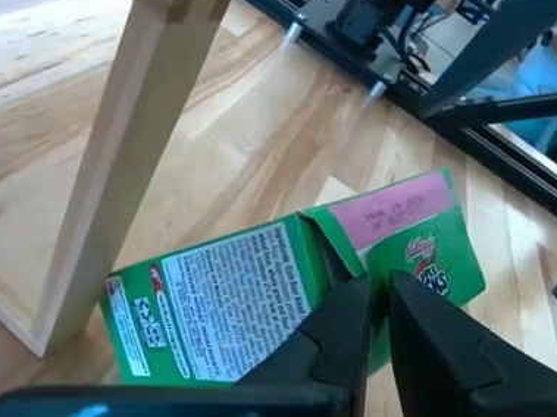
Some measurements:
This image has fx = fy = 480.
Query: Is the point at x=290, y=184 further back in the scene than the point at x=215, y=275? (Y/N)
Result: Y
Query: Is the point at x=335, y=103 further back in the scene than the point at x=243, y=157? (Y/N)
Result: Y
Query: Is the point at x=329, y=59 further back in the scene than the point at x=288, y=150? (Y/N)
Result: Y
